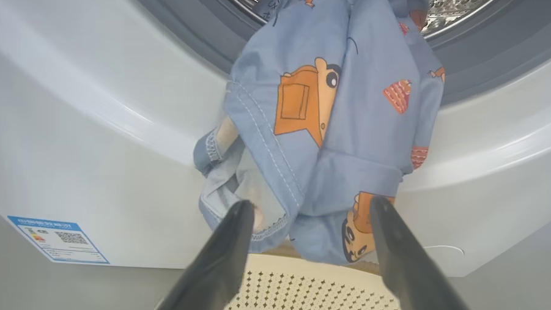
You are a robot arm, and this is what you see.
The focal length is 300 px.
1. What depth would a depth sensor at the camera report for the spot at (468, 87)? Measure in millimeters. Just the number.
196
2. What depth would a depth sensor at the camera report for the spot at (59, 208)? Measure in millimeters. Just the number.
299
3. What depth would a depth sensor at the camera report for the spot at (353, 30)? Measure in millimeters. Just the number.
180
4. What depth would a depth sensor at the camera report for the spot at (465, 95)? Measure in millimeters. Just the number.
202
